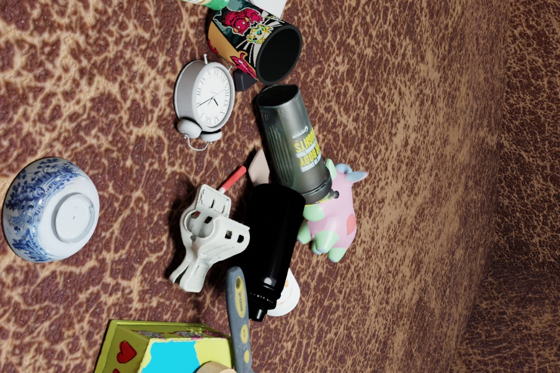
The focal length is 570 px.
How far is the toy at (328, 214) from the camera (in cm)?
110.1
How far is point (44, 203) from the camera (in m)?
0.571
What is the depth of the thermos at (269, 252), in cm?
87.2
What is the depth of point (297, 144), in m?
0.890
